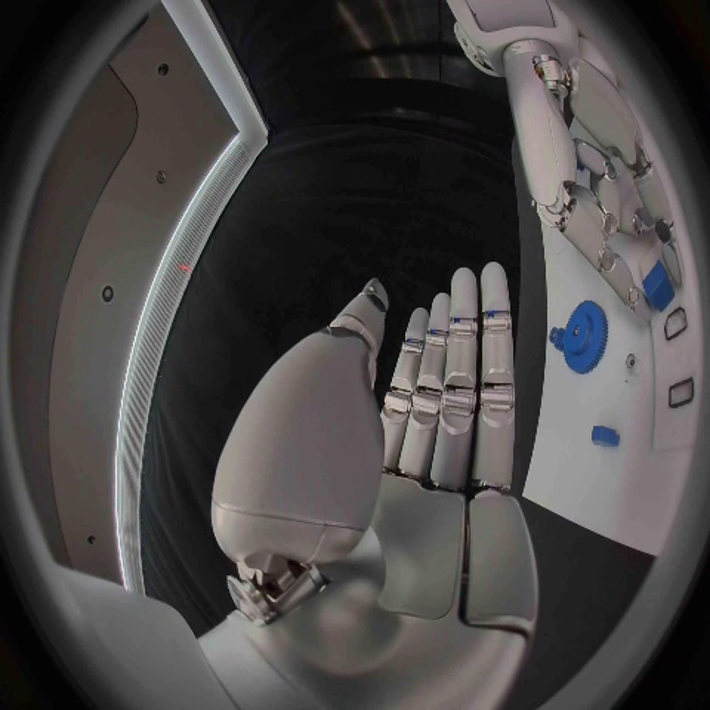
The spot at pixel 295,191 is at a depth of 86.2 cm.
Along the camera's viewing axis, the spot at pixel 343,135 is 90.5 cm out.
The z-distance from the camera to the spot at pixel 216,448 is 62.1 cm.
